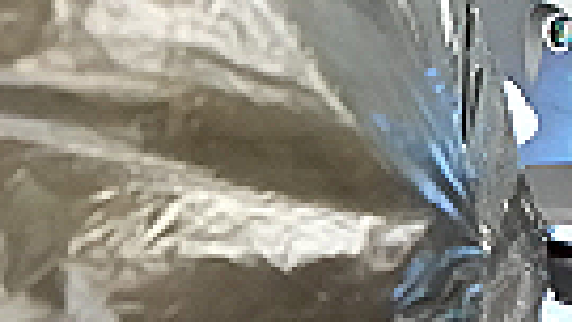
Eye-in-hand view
Estimate depth: point [48, 112].
[A] 0.150 metres
[B] 0.036 metres
[C] 0.093 metres
[D] 0.058 metres
[C] 0.093 metres
Are the camera and point [205, 112] separated by more than 0.06 metres?
[A] Yes
[B] No
[A] Yes
depth from camera for point [91, 10]
[A] 0.092 metres
[B] 0.019 metres
[C] 0.042 metres
[D] 0.199 metres
[A] 0.092 metres
